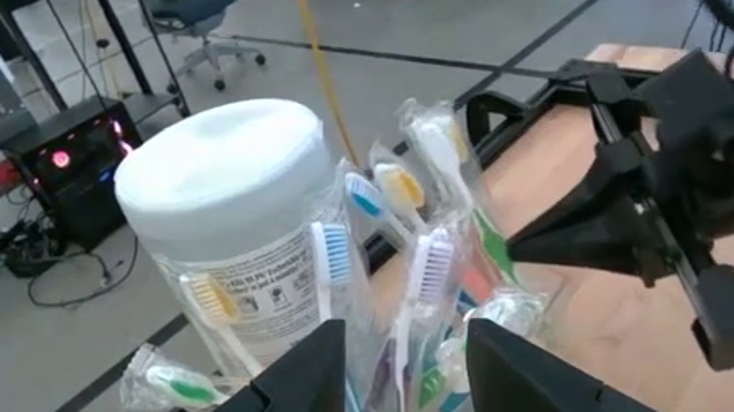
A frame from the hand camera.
Question: How far back from the lens is the spot at pixel (x=83, y=242)? Reply in plain English.
Answer: Its depth is about 2.21 m.

Question: Using depth, how far is the spot at pixel (x=159, y=120) from the spot at pixel (x=69, y=75)? Reply in plain English.
Answer: Looks like 0.54 m.

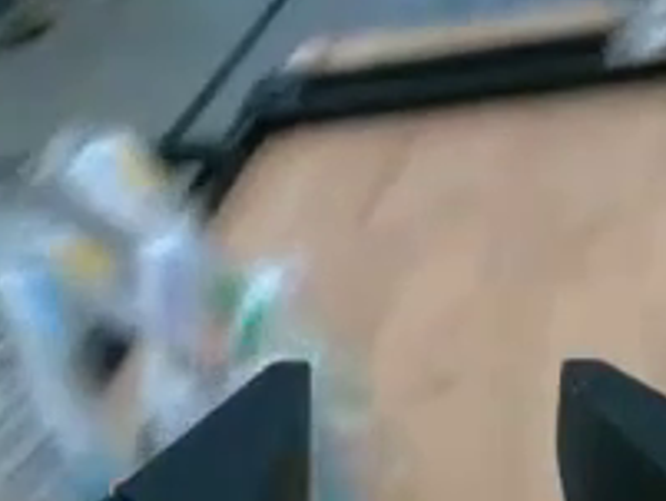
Question: How far back from the lens is the spot at pixel (x=495, y=147)? Reply in plain English.
Answer: Its depth is about 0.74 m.

Question: Using depth, how far is the spot at pixel (x=187, y=446) from the spot at pixel (x=395, y=84)? Reply in plain English.
Answer: Looks like 0.77 m.

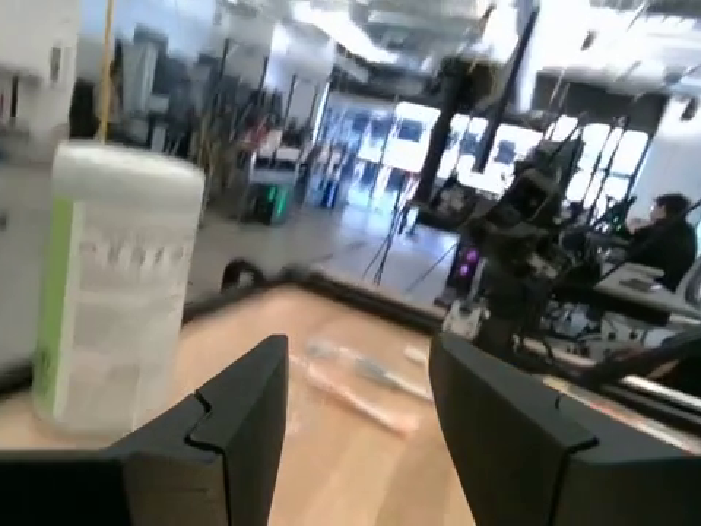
Question: How far back from the lens is the spot at pixel (x=231, y=31)? Reply in plain English.
Answer: Its depth is about 4.76 m.

Question: Using depth, how far is the spot at pixel (x=257, y=228) from the spot at pixel (x=231, y=31)? Reply in plain English.
Answer: Looks like 2.03 m.

